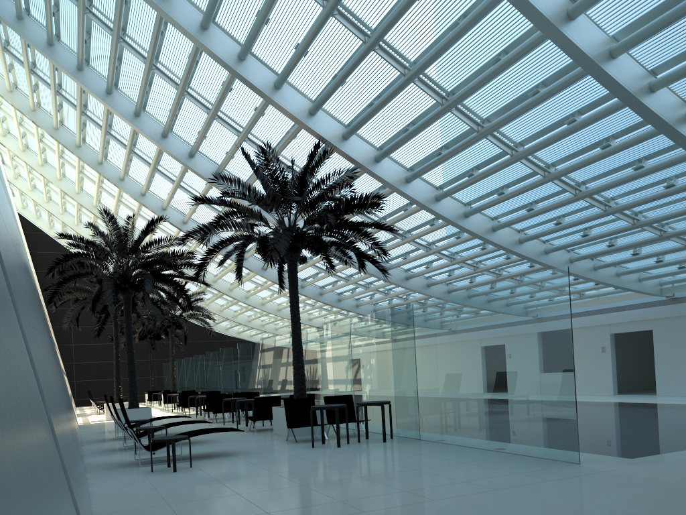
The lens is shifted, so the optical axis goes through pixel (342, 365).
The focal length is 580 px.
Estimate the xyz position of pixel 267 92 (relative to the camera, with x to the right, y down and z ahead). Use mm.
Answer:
(-1708, -6190, 13236)

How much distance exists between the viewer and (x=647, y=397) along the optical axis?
1918 centimetres

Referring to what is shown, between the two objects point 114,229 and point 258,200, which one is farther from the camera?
point 114,229

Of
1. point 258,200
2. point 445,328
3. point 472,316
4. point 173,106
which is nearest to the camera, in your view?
point 472,316

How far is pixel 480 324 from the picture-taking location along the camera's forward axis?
9.50 meters

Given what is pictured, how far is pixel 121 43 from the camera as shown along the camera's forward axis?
49.1ft

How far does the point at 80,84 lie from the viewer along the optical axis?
17318 mm

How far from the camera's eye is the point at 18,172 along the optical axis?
32561 mm

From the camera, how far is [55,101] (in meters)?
20.3

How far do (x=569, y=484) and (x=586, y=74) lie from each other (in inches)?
276

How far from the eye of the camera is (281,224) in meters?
12.5

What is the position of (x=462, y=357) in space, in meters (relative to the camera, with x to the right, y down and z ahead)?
(2.04, -0.16, 9.98)

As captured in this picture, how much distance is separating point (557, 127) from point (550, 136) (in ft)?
1.18

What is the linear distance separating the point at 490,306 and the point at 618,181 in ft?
17.5

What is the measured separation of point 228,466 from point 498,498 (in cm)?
471

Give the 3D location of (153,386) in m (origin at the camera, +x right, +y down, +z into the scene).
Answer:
(-12.52, 1.34, 38.63)

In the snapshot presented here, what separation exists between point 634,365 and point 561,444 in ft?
58.0

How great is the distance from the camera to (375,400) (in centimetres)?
1293

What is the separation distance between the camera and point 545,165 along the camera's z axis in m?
12.9

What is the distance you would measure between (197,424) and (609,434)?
39.3 feet

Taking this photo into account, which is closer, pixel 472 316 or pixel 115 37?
pixel 472 316

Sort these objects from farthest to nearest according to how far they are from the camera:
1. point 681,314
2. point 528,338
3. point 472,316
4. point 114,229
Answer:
point 681,314 > point 114,229 > point 472,316 > point 528,338

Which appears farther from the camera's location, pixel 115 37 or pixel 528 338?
pixel 115 37
